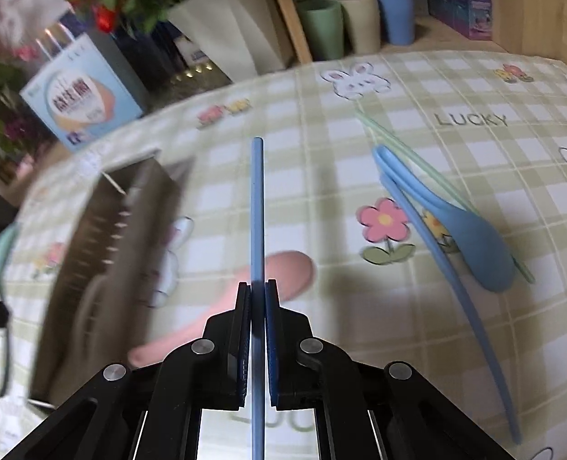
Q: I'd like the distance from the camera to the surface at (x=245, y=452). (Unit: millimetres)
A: 132 mm
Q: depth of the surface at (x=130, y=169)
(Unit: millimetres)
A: 285 mm
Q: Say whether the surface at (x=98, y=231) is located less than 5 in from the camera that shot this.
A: nope
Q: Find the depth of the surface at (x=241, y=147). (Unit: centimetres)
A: 29.2 cm
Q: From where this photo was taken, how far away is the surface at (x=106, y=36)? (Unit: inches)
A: 15.4 in
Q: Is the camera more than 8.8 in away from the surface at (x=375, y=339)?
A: nope
